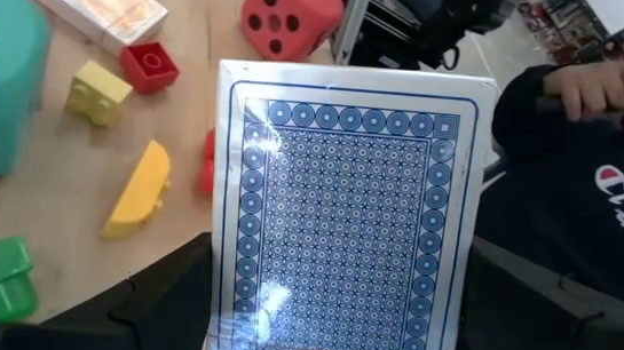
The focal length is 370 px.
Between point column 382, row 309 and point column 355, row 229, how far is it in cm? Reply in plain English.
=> Going straight from point column 355, row 229 to point column 382, row 309 covers 2.2 cm.
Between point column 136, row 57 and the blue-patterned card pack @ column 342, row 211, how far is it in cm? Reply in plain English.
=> Going straight from the blue-patterned card pack @ column 342, row 211 to point column 136, row 57 covers 26.6 cm.
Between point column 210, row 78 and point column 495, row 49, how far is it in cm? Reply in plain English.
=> Going straight from point column 495, row 49 to point column 210, row 78 covers 471.2 cm.
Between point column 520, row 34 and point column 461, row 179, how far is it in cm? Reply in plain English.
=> Going straight from point column 461, row 179 to point column 520, row 34 covers 554.3 cm.
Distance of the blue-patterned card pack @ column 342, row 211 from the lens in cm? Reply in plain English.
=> The depth of the blue-patterned card pack @ column 342, row 211 is 9.2 cm.
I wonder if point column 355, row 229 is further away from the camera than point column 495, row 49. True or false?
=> false
